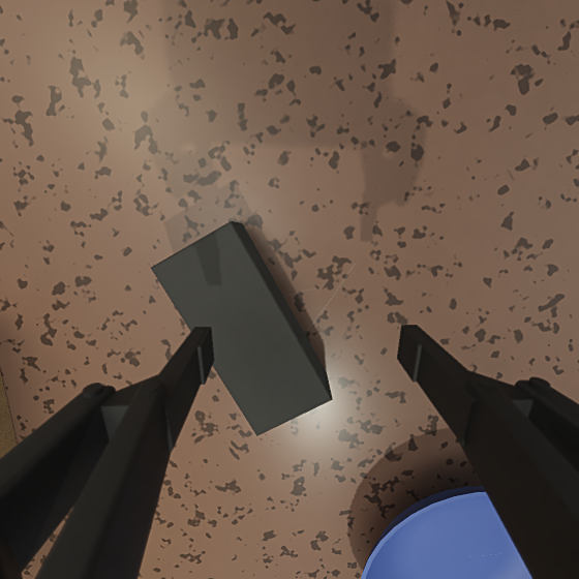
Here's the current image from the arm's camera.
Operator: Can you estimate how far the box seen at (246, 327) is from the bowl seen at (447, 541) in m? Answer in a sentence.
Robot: The real-world distance between the bowl seen at (447, 541) and the box seen at (246, 327) is approximately 0.229 m.
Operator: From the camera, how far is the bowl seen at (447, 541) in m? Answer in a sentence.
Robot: The image puts the bowl seen at (447, 541) at a depth of 0.222 m.
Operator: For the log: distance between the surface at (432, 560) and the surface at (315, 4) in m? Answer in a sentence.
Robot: The estimated distance from the surface at (315, 4) to the surface at (432, 560) is 0.383 m.
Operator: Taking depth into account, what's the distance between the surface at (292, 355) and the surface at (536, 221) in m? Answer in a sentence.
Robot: Taking depth into account, the surface at (292, 355) and the surface at (536, 221) are 0.171 m apart.
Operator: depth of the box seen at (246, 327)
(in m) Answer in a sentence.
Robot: As far as I can tell, the box seen at (246, 327) is 0.161 m from the camera.
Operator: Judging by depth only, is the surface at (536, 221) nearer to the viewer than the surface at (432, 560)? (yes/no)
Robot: Yes
